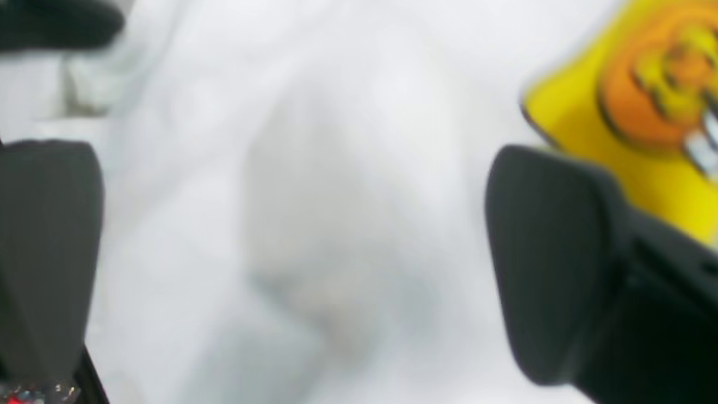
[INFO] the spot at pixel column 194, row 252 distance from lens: 10.6 inches
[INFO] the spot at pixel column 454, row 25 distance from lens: 10.6 inches
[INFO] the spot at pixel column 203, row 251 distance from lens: 10.6 inches
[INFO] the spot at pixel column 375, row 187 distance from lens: 10.4 inches
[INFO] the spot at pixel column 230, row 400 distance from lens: 10.1 inches
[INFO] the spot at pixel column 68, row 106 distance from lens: 12.1 inches
